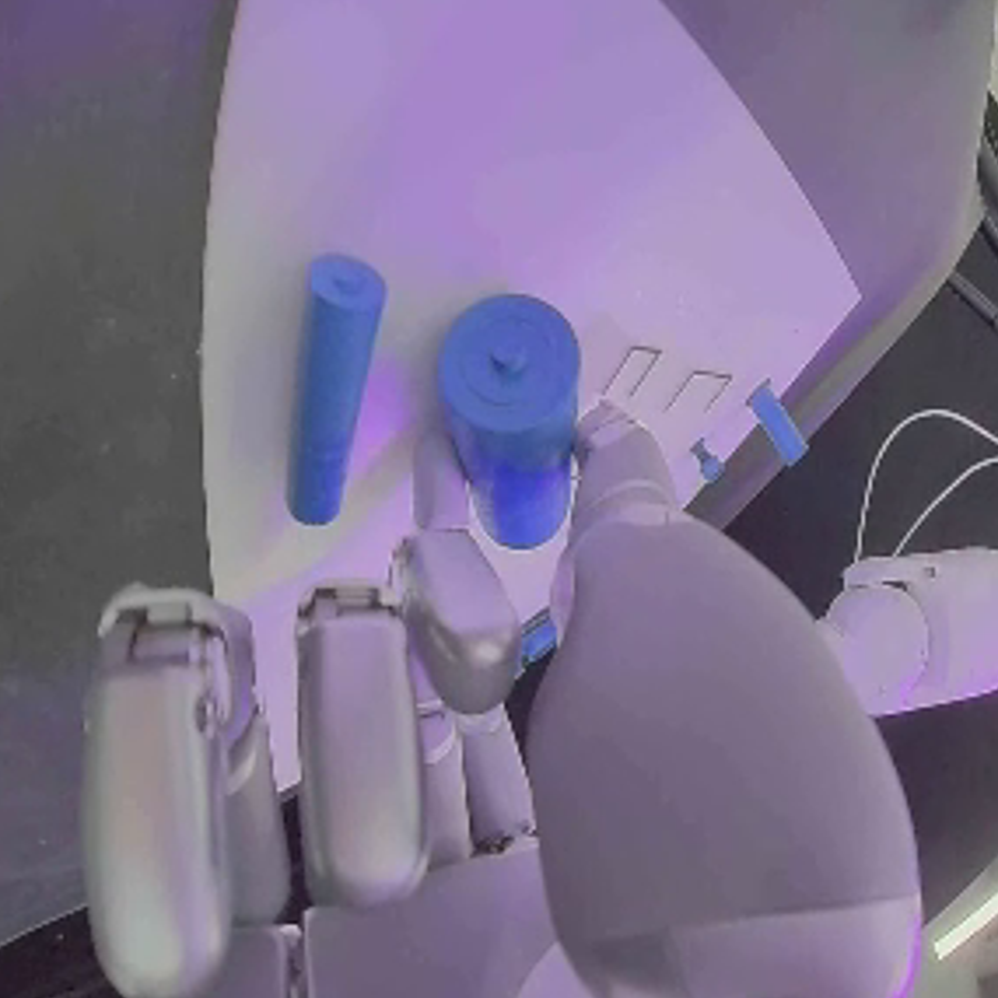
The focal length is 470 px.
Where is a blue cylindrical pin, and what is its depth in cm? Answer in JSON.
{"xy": [344, 299], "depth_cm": 6.9}
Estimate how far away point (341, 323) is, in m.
0.07
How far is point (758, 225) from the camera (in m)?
0.14
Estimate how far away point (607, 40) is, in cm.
6.9
